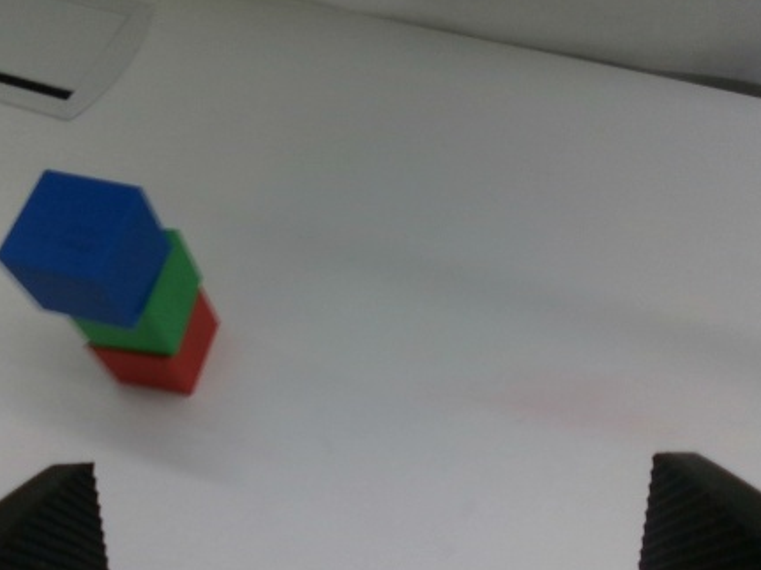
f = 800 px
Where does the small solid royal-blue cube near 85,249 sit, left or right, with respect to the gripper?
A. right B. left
B. left
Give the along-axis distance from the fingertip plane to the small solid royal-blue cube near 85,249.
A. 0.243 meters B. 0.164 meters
A. 0.243 meters
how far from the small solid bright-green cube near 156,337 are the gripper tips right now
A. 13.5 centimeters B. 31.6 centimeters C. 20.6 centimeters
B. 31.6 centimeters
